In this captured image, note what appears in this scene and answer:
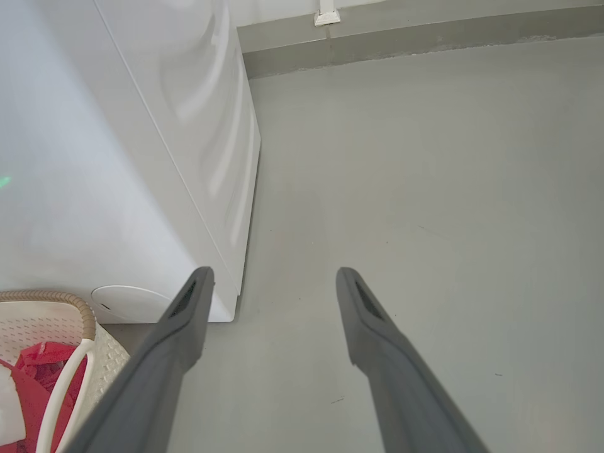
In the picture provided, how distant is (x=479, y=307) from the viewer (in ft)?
1.422

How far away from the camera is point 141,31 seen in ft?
0.736

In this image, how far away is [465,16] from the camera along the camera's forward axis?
2.912ft

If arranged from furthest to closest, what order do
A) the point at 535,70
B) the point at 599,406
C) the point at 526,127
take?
the point at 535,70, the point at 526,127, the point at 599,406

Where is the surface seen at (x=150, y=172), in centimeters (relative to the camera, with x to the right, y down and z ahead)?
(-11.5, -4.1, 22.4)

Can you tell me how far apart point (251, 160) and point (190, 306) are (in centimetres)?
54.2

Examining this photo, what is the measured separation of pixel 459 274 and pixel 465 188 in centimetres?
18.3

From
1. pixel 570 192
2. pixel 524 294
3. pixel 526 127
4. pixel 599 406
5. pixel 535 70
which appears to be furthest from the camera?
pixel 535 70

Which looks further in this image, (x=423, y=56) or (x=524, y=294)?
(x=423, y=56)

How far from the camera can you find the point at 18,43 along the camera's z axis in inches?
5.63

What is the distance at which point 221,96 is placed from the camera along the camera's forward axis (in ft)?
1.397

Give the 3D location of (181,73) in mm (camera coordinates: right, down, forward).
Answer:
(-115, -146, 293)

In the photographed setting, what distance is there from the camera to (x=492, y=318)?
0.422 m

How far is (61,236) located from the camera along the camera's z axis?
0.259 metres

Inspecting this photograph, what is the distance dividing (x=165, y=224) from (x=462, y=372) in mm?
379

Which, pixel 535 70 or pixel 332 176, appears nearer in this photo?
pixel 332 176

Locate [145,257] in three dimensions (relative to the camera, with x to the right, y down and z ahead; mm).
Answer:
(-153, 30, 286)

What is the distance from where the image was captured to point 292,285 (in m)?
0.475

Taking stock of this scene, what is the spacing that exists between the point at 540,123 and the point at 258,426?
2.507 ft

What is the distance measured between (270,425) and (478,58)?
0.988 metres

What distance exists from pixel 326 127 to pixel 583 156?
483mm

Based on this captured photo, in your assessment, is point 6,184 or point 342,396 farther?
point 342,396

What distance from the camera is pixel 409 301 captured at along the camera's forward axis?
0.447 m
